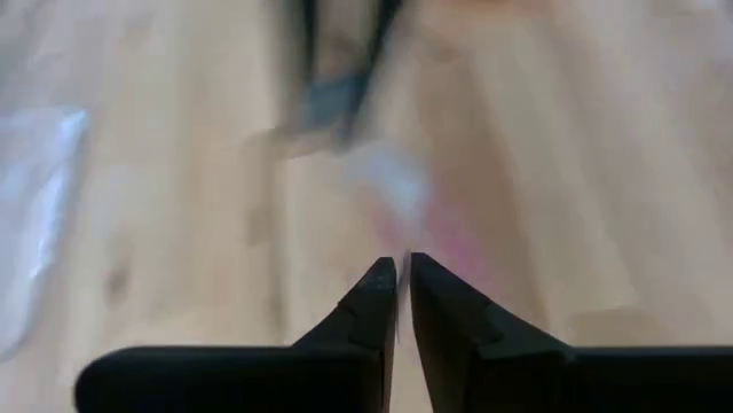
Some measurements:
* **d_depth(the spot at 24,330, the spot at 569,294):** 54mm
* **nearer the camera, the spot at 497,176 or the spot at 280,34:** the spot at 497,176
* **nearest to cam (the spot at 357,273|the spot at 300,154):** the spot at 357,273
* **the spot at 528,154 depth from viewpoint:** 268mm
* **the spot at 569,294 ↔ the spot at 497,176 distance:** 91mm
